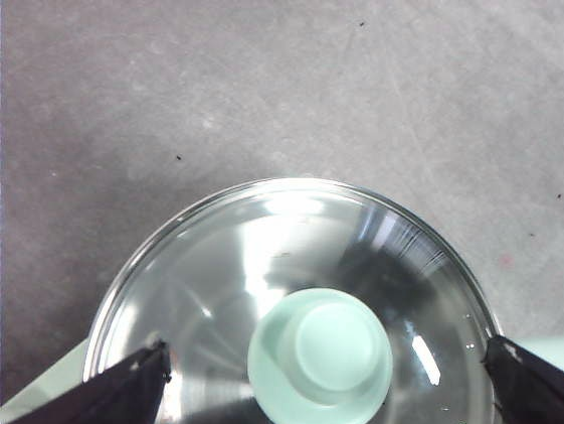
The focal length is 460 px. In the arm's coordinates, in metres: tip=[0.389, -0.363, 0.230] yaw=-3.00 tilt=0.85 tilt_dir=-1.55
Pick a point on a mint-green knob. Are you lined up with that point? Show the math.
Mint-green knob: at (322, 359)
Where the gripper would land if lowered vertically: (328, 361)
Gap right in the image ≈ -0.001 m
Gap up in the image ≈ 0.000 m
Image right, in the arm's axes = (cos(yaw), sin(yaw)) = (cos(-3.00), sin(-3.00)) = (-0.990, -0.141)
Image up, in the arm's axes = (-sin(yaw), cos(yaw)) = (0.141, -0.990)
Move = gap right × image right + gap up × image up = -0.001 × (-0.990, -0.141) + 0.000 × (0.141, -0.990) = (0.001, 0.000) m
Target = tip + move = (0.389, -0.363) + (0.001, 0.000) = (0.390, -0.363) m
Distance to move = √(0.001² + 0.000²) = 0.001 m
Lined up (within 0.02 m)? 0.001 < 0.02, so yes
